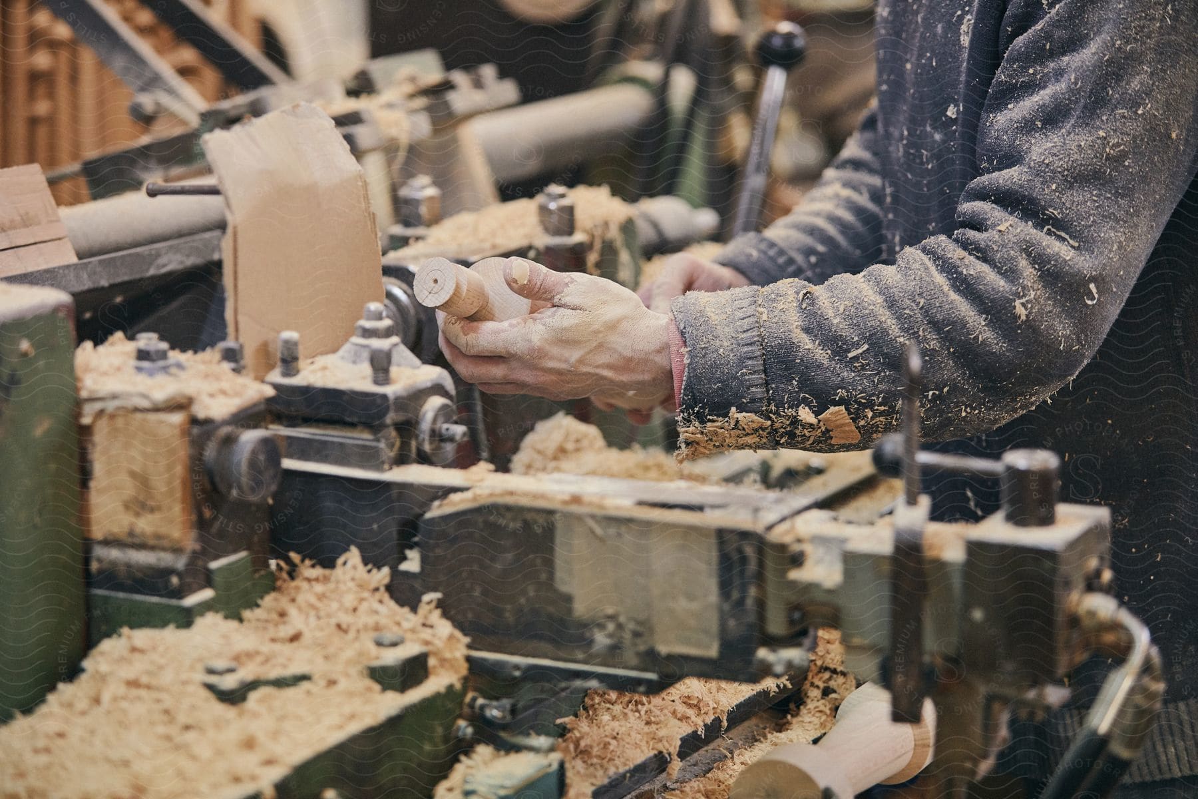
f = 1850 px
With the gripper opened to 0.02 metres, will the turned wooden dowel near (468,290) fit between the fingers? No.
How far back from the lens is the metal lever near (908,569)? 1.1 metres.
The metal lever near (908,569) length? Estimated 0.2 metres.
How far from the camera would you say the turned wooden dowel near (468,290) is? Close to 1.3 metres.
